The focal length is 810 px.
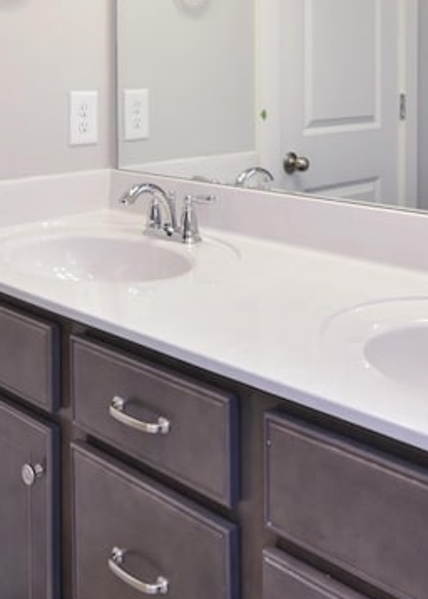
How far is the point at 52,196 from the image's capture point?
184 cm

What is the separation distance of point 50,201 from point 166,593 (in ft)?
3.21

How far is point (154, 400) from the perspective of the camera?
111cm

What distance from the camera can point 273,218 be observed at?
64.7 inches

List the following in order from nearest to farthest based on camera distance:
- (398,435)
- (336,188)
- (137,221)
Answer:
(398,435) → (336,188) → (137,221)

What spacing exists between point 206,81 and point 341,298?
75 centimetres

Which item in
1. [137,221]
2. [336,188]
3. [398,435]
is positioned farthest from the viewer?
[137,221]

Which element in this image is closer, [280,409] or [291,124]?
[280,409]

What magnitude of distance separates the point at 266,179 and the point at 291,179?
0.06 meters

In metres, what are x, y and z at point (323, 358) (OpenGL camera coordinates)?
(0.13, -0.07, -1.00)

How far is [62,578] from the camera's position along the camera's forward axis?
4.39 feet

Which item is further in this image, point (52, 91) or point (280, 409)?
point (52, 91)

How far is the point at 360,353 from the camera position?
3.37ft

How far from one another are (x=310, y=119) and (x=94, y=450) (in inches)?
30.4

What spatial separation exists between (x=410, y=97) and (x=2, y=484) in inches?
38.7

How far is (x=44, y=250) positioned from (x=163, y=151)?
397mm

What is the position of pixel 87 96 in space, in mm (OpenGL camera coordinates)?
(-302, 486, -1865)

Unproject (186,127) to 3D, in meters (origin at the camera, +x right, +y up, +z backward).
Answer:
(-0.06, 0.40, -1.83)

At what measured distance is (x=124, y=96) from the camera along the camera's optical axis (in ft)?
6.22

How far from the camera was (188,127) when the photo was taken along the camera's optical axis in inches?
71.7

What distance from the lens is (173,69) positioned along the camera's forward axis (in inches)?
72.4

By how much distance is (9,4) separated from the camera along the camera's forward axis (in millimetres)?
1659
